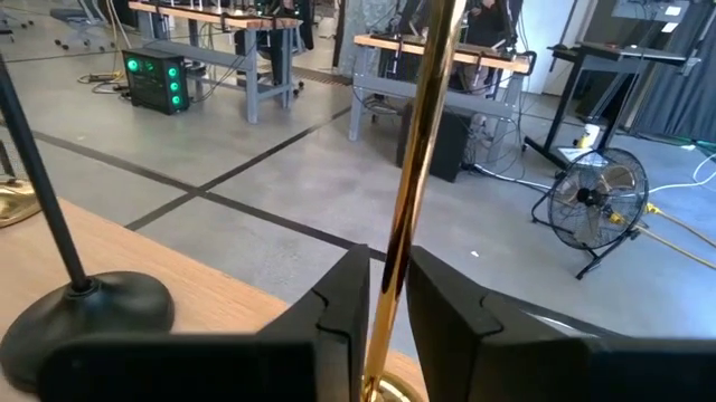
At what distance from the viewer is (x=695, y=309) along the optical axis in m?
1.67

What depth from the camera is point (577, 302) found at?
1.64 m

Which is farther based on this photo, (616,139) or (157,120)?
(616,139)

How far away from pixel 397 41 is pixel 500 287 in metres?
1.81

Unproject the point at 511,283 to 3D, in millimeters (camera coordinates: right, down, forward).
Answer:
(735, 402, 1712)

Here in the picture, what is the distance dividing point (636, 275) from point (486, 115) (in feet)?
4.36

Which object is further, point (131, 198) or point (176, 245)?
point (131, 198)

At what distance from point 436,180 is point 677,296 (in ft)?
4.66

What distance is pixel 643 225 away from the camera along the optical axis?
2.30 metres

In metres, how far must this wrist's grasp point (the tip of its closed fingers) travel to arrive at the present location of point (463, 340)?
0.04

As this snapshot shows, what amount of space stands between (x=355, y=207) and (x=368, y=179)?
14.96 inches

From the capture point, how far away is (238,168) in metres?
2.44

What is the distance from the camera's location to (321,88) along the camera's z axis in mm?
4367

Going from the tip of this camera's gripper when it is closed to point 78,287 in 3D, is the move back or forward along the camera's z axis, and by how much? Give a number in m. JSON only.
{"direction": "forward", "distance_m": 0.055}

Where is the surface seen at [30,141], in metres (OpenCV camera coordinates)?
(-0.118, -0.021, 0.130)

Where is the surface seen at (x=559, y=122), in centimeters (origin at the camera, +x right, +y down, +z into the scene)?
(159.0, -59.3, 282.3)

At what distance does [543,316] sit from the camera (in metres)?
1.54

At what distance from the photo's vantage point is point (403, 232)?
0.328ft

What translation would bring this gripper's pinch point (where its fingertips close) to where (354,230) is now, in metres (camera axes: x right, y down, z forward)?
(-0.022, 0.155, 1.841)

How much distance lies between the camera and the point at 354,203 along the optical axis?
7.194 ft

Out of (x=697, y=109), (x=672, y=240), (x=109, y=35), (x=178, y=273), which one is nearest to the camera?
(x=178, y=273)

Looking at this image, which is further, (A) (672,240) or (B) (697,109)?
(B) (697,109)

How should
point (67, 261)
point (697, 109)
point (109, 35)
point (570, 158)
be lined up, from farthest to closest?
point (109, 35)
point (697, 109)
point (570, 158)
point (67, 261)

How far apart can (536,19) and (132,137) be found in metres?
4.09

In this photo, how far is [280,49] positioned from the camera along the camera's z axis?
3.40 meters

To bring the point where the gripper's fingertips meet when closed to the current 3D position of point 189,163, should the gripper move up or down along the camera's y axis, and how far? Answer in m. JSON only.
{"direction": "up", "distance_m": 0.250}

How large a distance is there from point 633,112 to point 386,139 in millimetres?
2889
